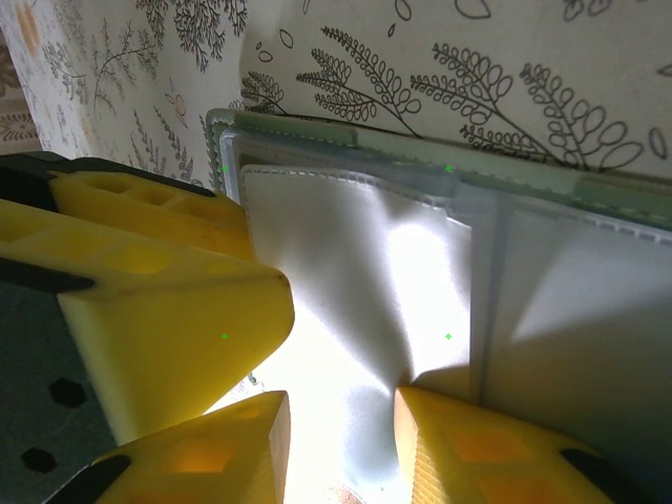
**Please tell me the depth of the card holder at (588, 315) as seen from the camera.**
60 mm.

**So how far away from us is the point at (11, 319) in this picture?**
60 mm.

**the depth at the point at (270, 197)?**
104 mm.

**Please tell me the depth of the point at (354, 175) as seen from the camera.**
82 mm.

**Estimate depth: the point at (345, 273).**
93 mm.

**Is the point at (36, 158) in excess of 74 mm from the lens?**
Yep.

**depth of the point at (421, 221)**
74 mm.

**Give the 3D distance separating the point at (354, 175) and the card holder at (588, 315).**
47 mm.

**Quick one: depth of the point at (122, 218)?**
98 mm.

